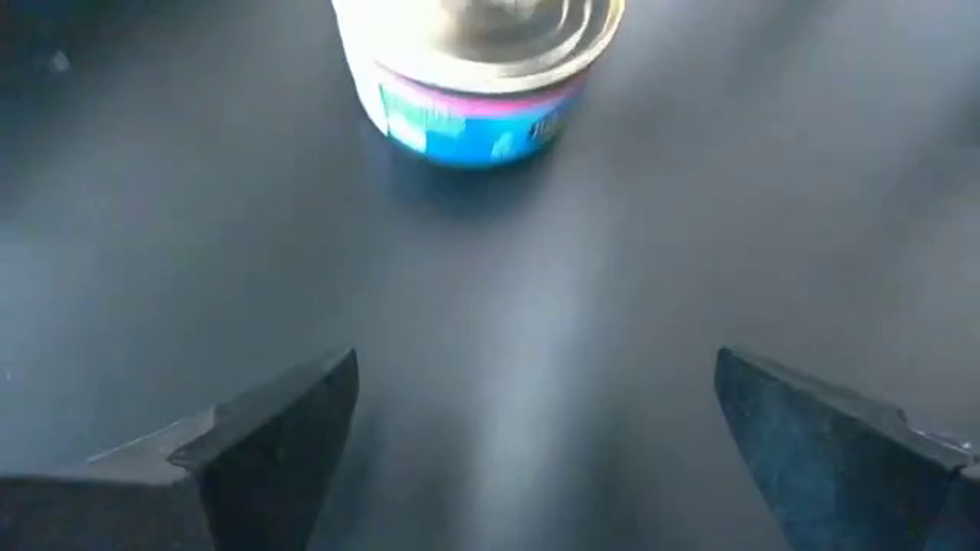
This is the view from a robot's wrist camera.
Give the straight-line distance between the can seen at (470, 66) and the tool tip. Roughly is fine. The gap is 8 centimeters.
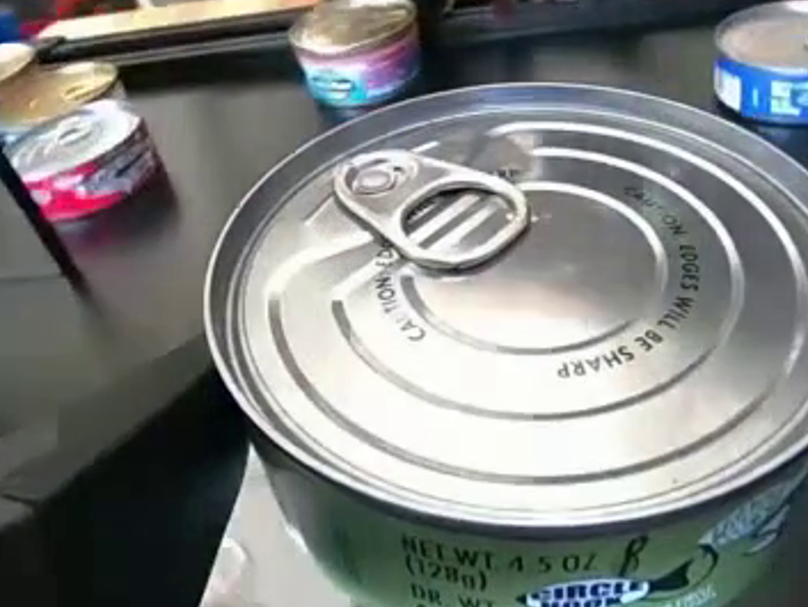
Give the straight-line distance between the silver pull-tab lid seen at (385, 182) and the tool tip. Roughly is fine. The gap is 3 centimeters.
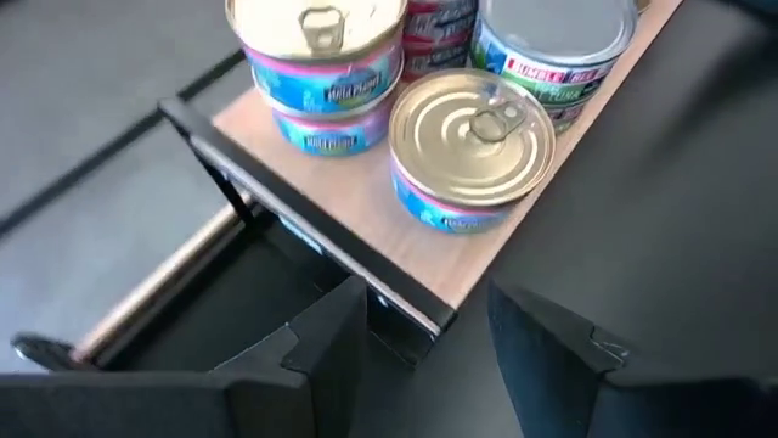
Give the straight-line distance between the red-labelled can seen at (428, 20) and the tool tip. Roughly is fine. The gap is 18 centimeters.
